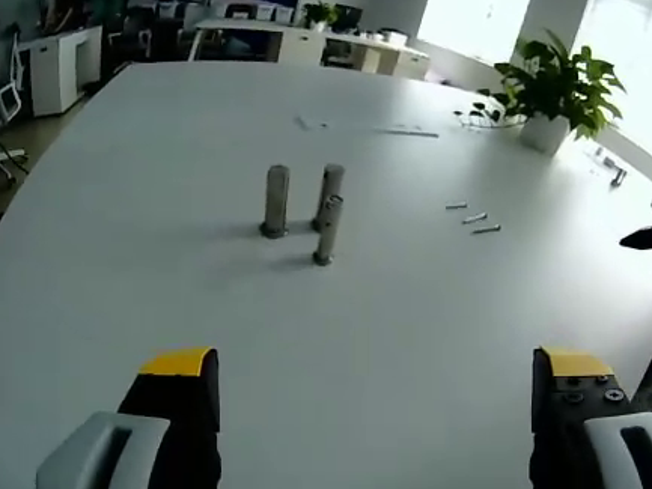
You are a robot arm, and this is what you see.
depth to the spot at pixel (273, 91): 65.5 cm
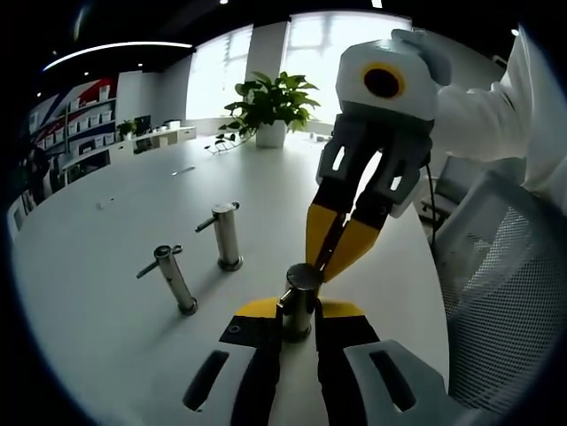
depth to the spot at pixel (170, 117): 340.6 cm
